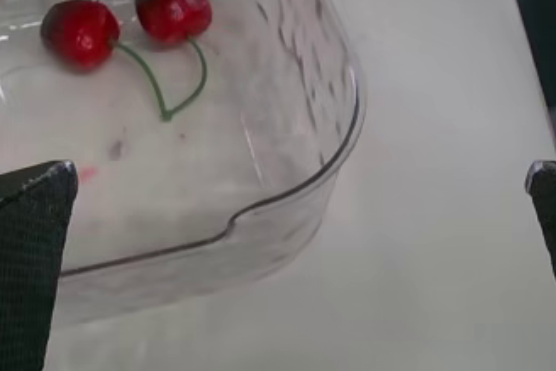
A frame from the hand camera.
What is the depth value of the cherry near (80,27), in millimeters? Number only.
268

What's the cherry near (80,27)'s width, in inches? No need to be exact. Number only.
1

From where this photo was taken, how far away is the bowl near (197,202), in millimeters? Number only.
253

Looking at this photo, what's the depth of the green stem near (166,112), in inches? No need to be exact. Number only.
11

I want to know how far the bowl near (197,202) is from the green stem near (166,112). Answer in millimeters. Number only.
42

